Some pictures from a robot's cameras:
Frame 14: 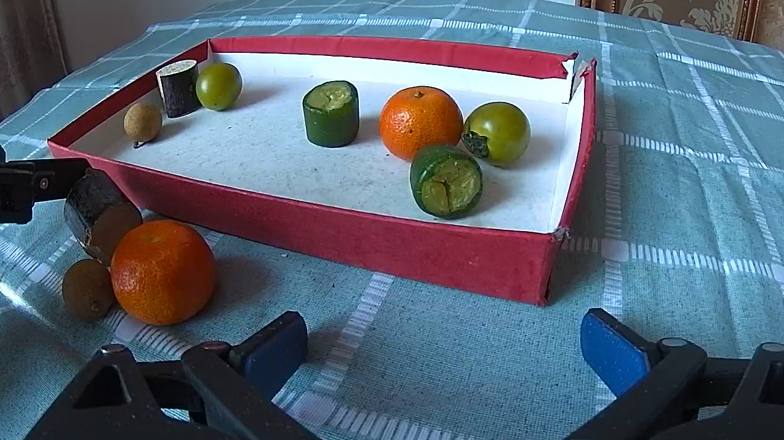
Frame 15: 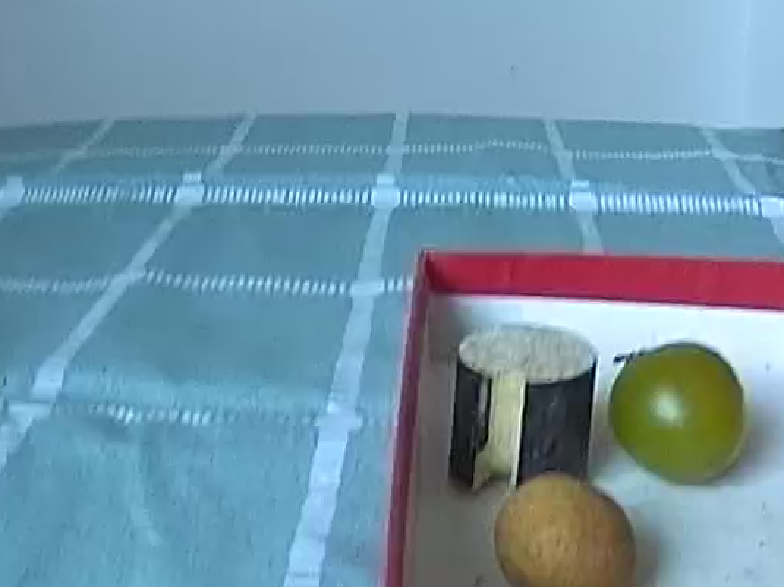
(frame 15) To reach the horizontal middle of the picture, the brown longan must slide left.
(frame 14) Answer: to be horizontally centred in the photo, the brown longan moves right.
